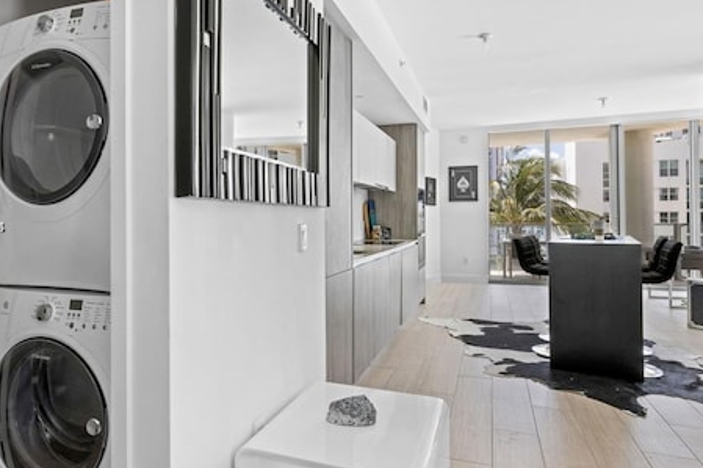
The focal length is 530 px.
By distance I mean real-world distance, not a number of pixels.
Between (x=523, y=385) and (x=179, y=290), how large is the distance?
278 cm

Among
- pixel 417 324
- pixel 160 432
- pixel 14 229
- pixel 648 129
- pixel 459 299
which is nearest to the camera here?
pixel 160 432

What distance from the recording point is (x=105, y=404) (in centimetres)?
159

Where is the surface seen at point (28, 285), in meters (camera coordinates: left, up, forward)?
(1.08, -0.17, 1.68)

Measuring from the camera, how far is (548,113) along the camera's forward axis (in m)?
8.11

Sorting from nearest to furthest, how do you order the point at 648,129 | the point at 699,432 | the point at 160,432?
the point at 160,432, the point at 699,432, the point at 648,129

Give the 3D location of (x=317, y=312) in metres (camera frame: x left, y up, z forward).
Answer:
(0.16, -0.36, 2.43)

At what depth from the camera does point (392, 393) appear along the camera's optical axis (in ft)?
6.88

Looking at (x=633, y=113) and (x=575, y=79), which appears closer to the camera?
(x=575, y=79)

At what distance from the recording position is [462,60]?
531cm

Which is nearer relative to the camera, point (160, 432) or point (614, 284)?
point (160, 432)

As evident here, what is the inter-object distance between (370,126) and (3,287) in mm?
3623

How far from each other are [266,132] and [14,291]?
102cm

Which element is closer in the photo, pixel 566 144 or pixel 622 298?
pixel 622 298

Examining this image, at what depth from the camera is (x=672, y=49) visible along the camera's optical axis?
5.12 metres

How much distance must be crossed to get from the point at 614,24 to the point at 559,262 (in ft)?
6.94

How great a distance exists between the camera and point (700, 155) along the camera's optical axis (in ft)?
27.2

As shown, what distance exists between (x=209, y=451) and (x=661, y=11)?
4.48 metres

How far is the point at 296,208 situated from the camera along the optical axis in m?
2.19

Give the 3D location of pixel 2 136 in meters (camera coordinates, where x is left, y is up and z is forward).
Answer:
(1.18, 0.33, 1.69)

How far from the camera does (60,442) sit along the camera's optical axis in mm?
1700

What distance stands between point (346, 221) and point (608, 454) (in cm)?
168

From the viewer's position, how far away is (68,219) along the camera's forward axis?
1596mm
